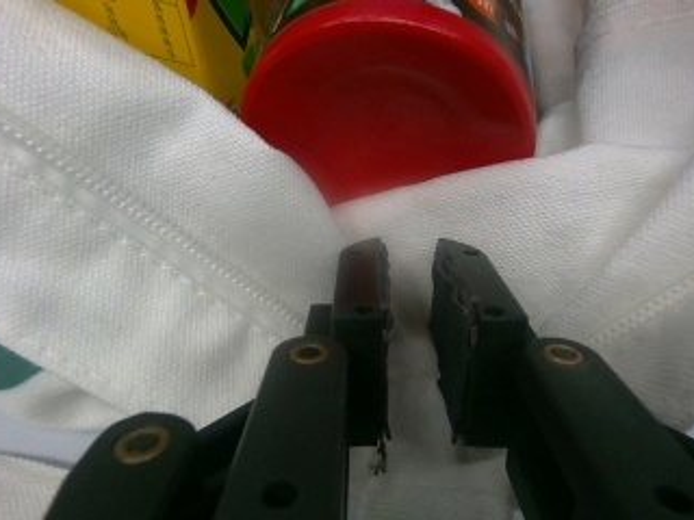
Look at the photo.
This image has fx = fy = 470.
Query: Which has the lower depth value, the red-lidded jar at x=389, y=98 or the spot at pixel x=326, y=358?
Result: spot at pixel x=326, y=358
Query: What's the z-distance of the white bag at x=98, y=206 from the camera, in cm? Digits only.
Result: 9.3
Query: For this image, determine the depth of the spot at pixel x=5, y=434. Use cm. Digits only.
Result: 10.4
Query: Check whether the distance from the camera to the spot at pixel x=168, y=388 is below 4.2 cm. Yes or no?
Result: no
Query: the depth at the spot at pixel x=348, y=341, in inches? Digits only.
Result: 2.8
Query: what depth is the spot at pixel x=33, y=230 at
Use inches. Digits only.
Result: 3.5
